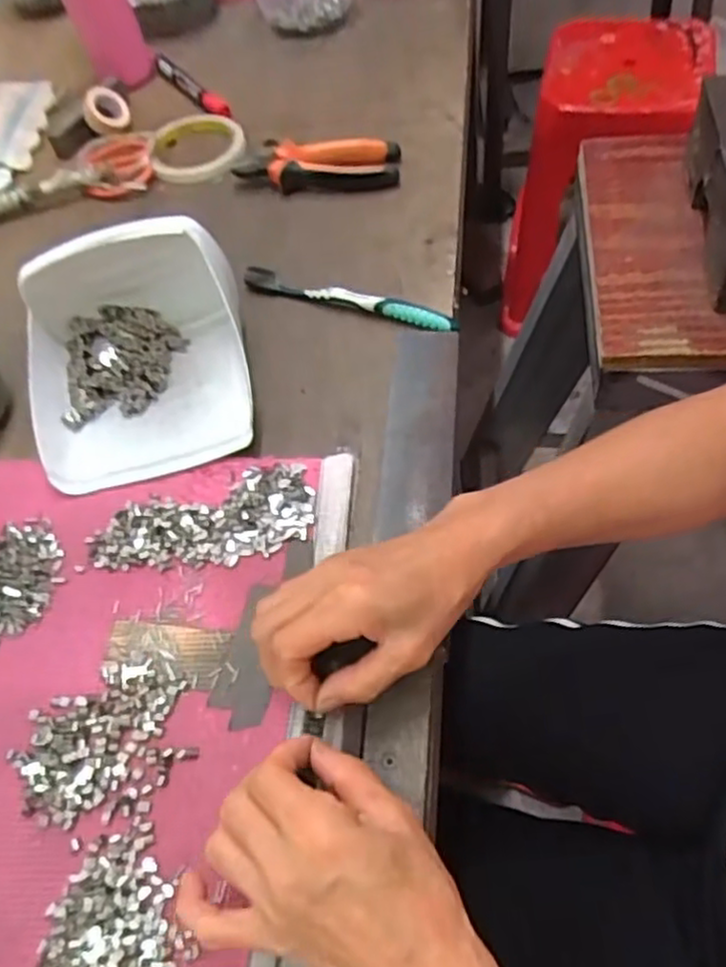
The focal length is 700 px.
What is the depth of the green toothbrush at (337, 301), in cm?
55.7
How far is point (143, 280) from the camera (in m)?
0.448
